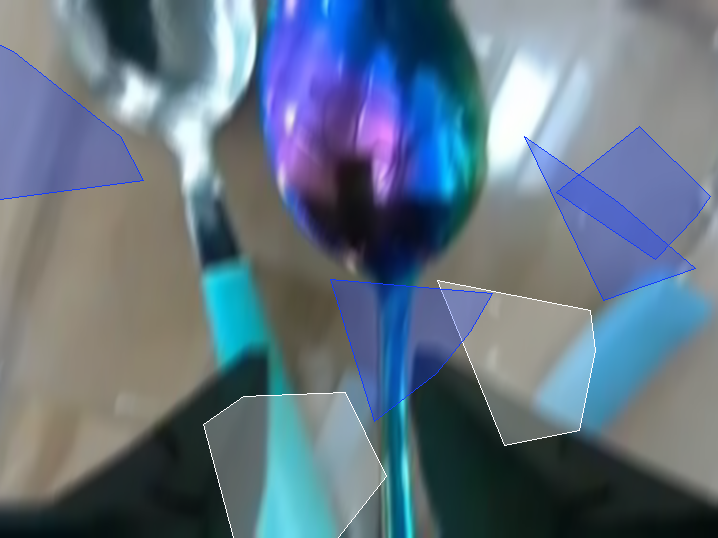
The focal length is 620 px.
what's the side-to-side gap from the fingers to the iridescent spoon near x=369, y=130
I'd say 0.004 m right.
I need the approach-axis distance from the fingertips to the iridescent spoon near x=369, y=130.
Still 0.013 m.
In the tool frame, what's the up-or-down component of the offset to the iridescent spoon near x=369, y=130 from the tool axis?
Move 0.041 m up.
